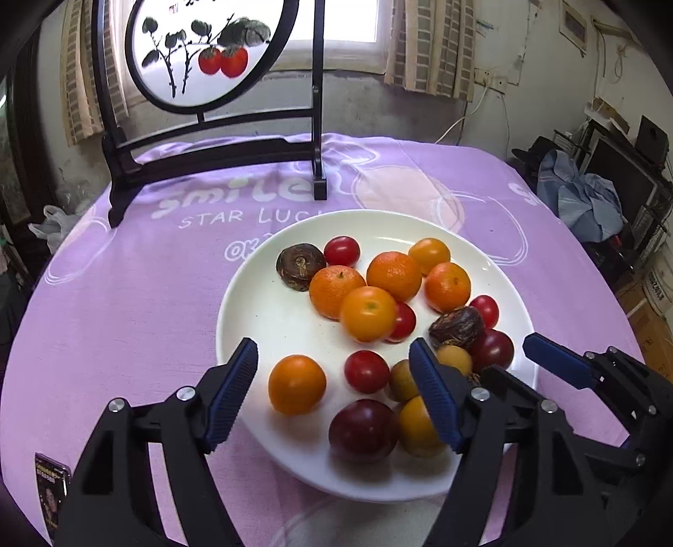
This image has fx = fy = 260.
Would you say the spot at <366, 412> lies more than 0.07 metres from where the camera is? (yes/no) Yes.
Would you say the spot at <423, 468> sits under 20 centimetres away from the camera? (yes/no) Yes.
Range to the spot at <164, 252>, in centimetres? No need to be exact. The depth is 25 centimetres.
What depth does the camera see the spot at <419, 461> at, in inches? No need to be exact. About 5 inches from the camera.
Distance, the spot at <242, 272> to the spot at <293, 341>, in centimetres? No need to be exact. 7 centimetres
